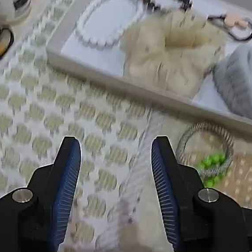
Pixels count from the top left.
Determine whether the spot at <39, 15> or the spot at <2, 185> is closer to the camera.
the spot at <2, 185>

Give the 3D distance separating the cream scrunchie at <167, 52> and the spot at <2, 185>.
about 208 mm

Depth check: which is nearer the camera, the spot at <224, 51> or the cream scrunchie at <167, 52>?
the cream scrunchie at <167, 52>

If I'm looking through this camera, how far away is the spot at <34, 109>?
about 264 mm

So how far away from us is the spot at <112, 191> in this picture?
about 241 mm

